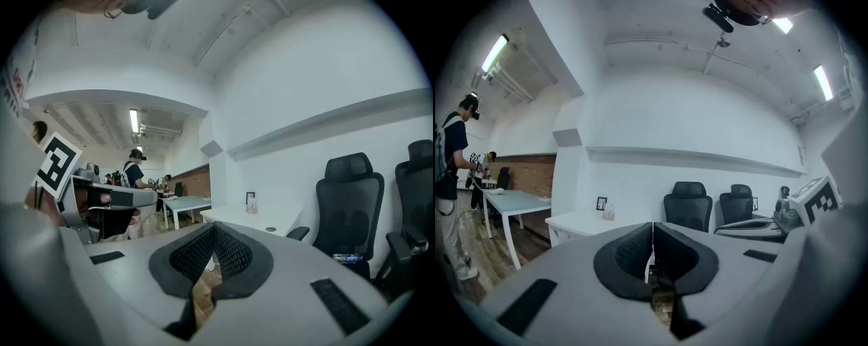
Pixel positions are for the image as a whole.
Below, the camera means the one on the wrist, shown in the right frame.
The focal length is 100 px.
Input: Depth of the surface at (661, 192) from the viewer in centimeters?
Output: approximately 114.3 centimeters
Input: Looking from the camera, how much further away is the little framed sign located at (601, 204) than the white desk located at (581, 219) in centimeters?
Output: approximately 38.9 centimeters
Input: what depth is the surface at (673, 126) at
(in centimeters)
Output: approximately 109.0 centimeters
